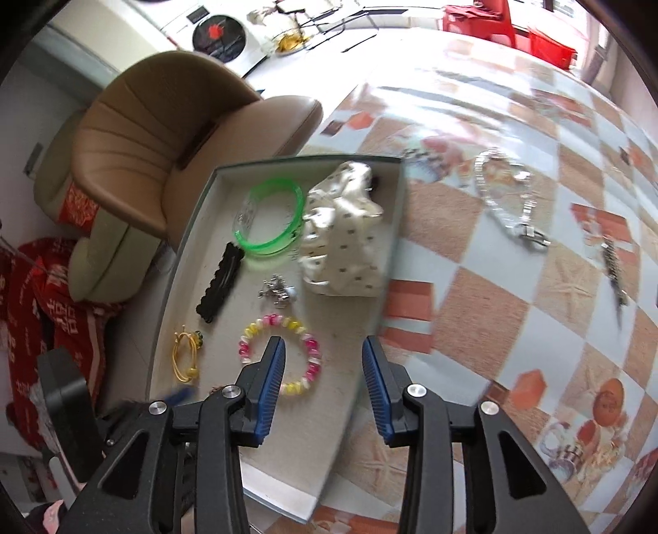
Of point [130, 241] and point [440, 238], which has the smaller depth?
point [440, 238]
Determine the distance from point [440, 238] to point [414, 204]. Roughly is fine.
37mm
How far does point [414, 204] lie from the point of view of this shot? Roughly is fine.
196mm
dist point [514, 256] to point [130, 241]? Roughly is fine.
1358mm
